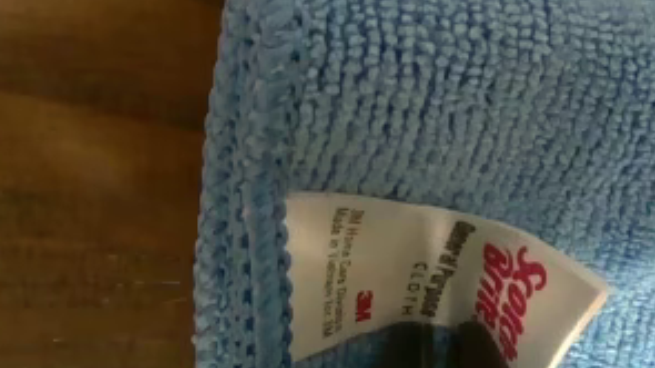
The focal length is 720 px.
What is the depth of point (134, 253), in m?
0.086
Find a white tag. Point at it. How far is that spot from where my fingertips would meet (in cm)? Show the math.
Where the fingertips would meet: at (427, 361), depth: about 9.5 cm
White tag: at (396, 262), depth: about 8.5 cm
Forward = object depth - fingertip depth = 8.5 - 9.5 = -1.0 cm
Right of the fingertips: about -0.4 cm
Down from the fingertips: about -1.5 cm
Distance = sqrt(forward^2 + right^2 + down^2) = sqrt((-1.0)^2 + (-0.4)^2 + (-1.5)^2) = 1.8 cm
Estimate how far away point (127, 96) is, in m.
0.083
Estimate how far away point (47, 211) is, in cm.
8.2
